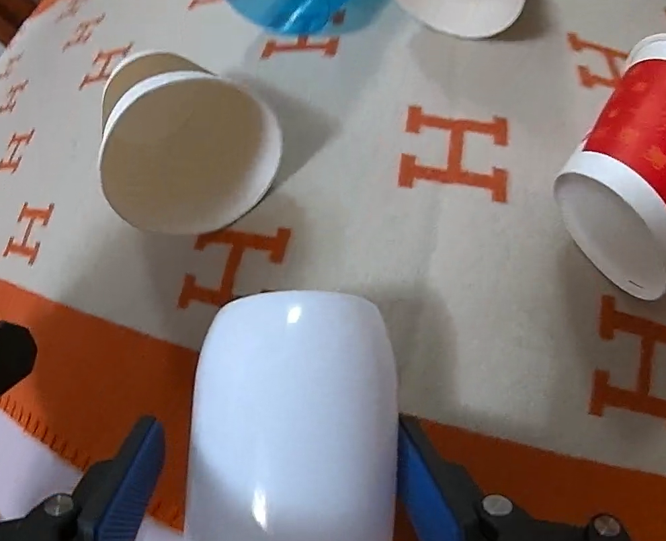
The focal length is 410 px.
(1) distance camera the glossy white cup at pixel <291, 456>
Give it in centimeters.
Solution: Approximately 8.1 cm.
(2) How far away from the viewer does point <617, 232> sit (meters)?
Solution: It's 0.111 m away.
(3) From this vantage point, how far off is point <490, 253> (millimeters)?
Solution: Close to 145 mm.
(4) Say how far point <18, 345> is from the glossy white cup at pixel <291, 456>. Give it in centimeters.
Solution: 8.3 cm
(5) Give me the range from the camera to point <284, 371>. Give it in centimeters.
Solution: Approximately 8.9 cm.
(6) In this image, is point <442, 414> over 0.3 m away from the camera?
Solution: no
